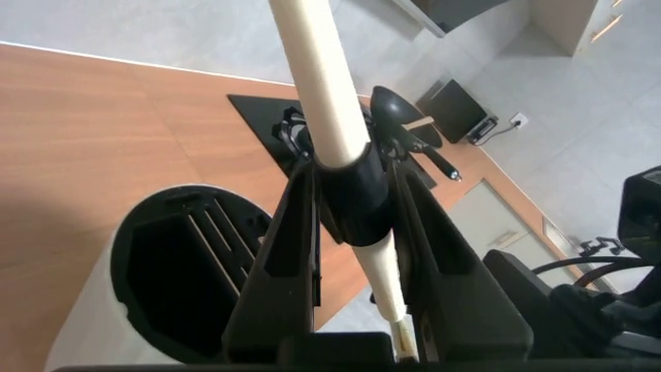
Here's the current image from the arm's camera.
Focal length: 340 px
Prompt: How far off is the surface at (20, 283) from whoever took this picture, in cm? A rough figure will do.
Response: approximately 32 cm

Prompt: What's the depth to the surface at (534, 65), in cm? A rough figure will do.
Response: approximately 175 cm

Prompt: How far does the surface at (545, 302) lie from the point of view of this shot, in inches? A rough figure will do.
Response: approximately 6 in

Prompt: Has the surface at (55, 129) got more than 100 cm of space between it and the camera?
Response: no

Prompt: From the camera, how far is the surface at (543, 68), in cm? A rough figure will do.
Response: approximately 174 cm

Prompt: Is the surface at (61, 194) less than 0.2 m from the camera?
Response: no

